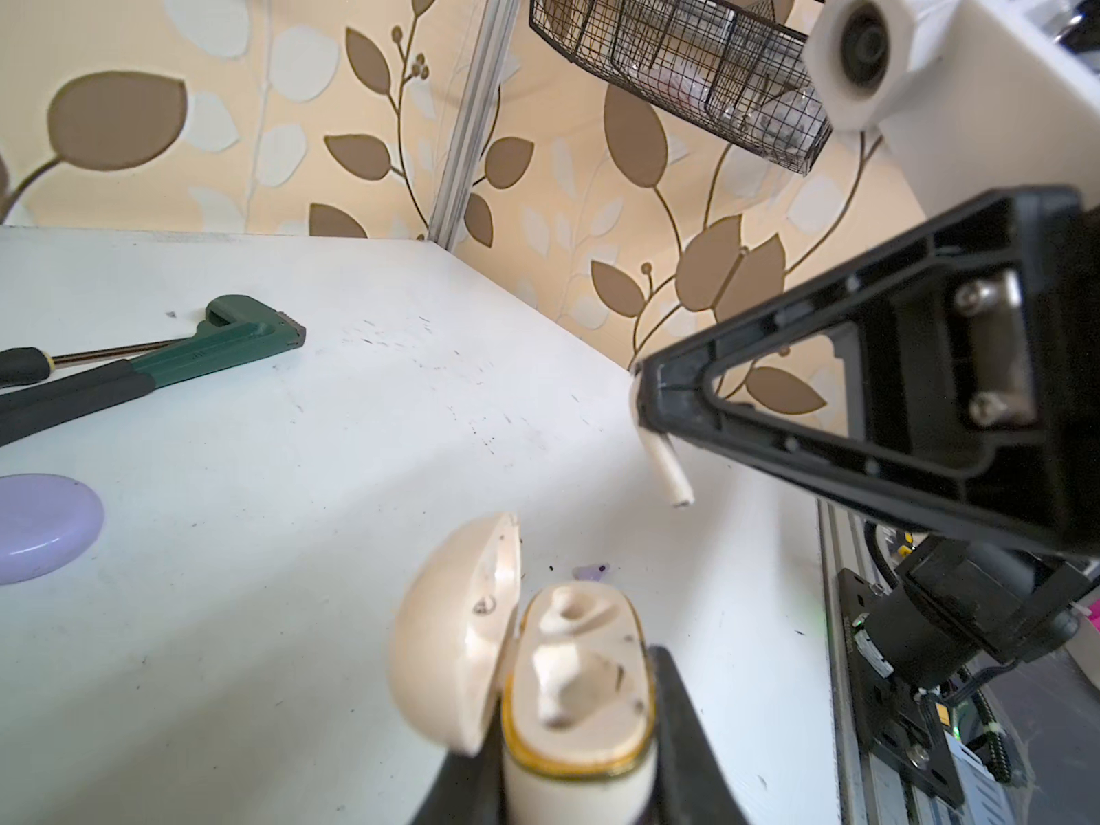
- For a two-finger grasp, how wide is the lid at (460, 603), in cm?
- approximately 1.8 cm
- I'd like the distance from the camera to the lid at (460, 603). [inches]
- approximately 2.8 in
